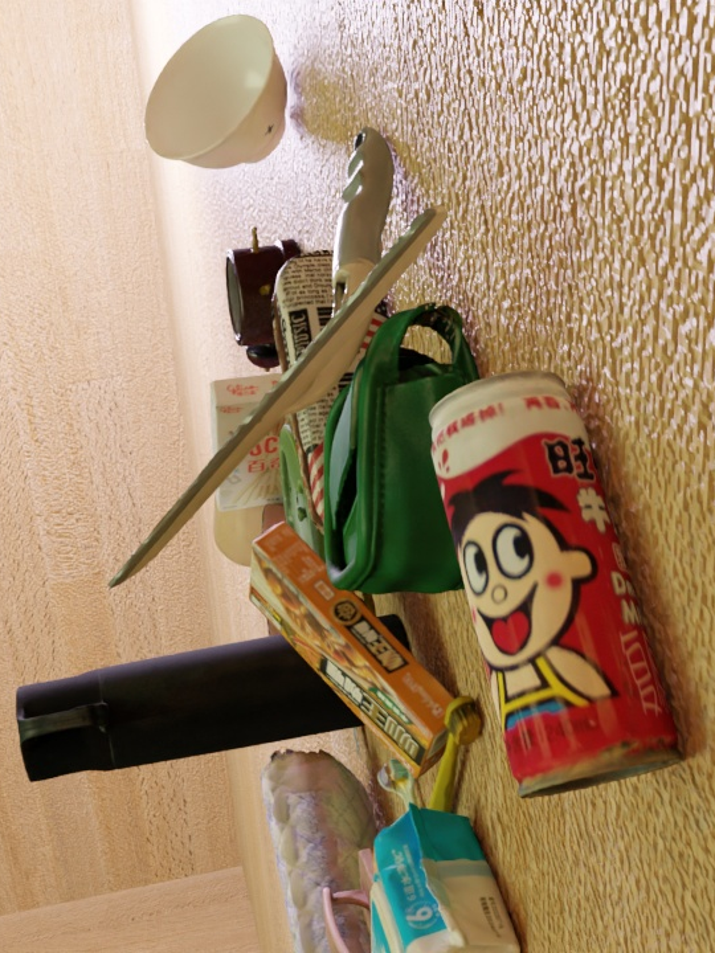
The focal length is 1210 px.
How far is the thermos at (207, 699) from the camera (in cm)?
75.4
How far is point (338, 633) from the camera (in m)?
0.689
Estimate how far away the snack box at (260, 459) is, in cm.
97.1
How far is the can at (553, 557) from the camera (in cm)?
40.1
